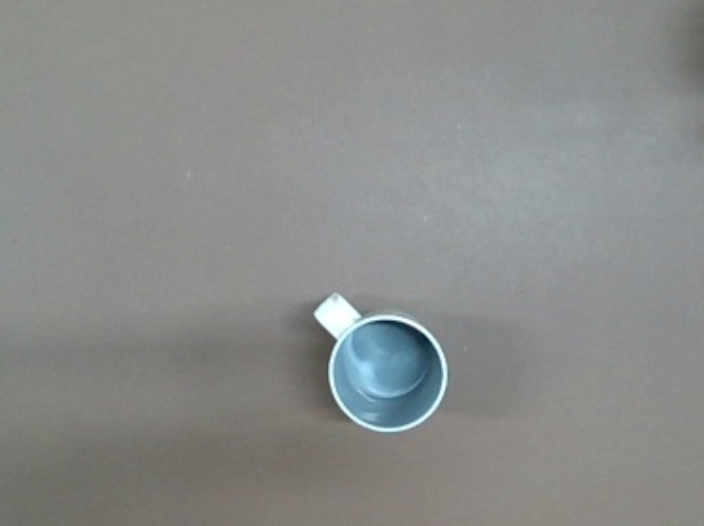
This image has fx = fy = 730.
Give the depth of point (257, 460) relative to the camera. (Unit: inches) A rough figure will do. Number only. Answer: 24
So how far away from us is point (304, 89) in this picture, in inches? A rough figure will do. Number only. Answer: 24
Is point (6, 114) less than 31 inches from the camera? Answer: yes
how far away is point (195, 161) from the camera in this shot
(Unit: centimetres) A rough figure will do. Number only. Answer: 61
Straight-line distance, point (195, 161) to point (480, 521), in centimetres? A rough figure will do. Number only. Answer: 38
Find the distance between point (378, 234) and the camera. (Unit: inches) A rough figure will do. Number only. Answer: 24
